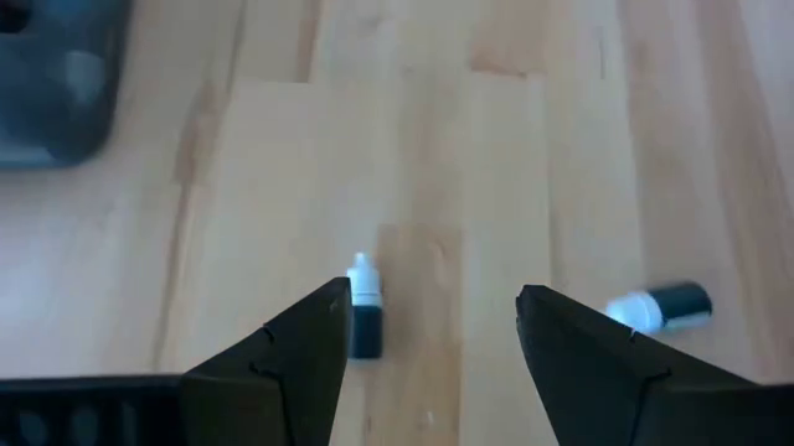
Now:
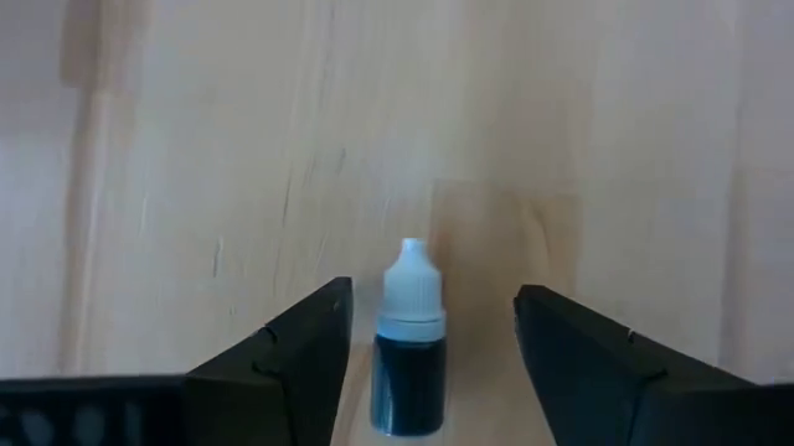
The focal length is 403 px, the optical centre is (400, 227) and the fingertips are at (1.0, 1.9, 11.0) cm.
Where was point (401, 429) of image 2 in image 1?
[356, 358]
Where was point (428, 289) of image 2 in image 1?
[372, 278]
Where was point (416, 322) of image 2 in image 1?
[364, 294]
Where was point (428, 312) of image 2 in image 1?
[371, 290]
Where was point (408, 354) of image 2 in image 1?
[365, 314]
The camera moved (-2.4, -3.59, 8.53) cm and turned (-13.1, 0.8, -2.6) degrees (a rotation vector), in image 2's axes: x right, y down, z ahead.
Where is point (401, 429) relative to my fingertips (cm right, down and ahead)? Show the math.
Same point in image 1: (356, 358)
Lens distortion: small
Corrected for the turn = (356, 358) rotated by (13.1, -0.8, 2.6) degrees = (349, 260)
Shift in y = 260 - 429 = -169 px
Pixels from centre = 260 - 227 = 33 px
Depth = (focal length * move down - pixels from centre * move ahead) / shift = (403 * (-3.59) - 33 * 8.53) / (-169) = (-1446.77 - 281.49) / (-169) = -1728.26 / (-169) = 10.2 cm
Right of the camera = (x - centre x) * depth / focal length = (401 - 400) * 10.2 / 403 = 0.0 cm
Down from the camera = (y - centre y) * depth / focal length = (429 - 227) * 10.2 / 403 = 5.1 cm
From the fingertips = (right, down, depth) - fingertips = (0.0, 5.1, 10.2) - (1.0, 1.9, 11.0) = (-1.0, 3.2, -0.8) cm
Between the fingers? no
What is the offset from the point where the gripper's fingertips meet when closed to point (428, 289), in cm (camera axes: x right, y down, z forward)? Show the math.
Same point in image 1: (372, 278)
Lens distortion: small
Corrected for the turn = (372, 278) rotated by (13.1, -0.8, 2.6) degrees = (366, 184)
Shift in y = 184 - 289 = -105 px
Pixels from centre = 184 - 227 = -43 px
Depth = (focal length * move down - pixels from centre * move ahead) / shift = (403 * (-3.59) - (-43) * 8.53) / (-105) = (-1446.77 - (-366.79)) / (-105) = -1079.98 / (-105) = 10.3 cm
Right of the camera = (x - centre x) * depth / focal length = (428 - 400) * 10.3 / 403 = 0.7 cm
Down from the camera = (y - centre y) * depth / focal length = (289 - 227) * 10.3 / 403 = 1.6 cm
From the fingertips = (right, down, depth) - fingertips = (0.7, 1.6, 10.3) - (1.0, 1.9, 11.0) = (-0.3, -0.3, -0.7) cm
Between the fingers? yes
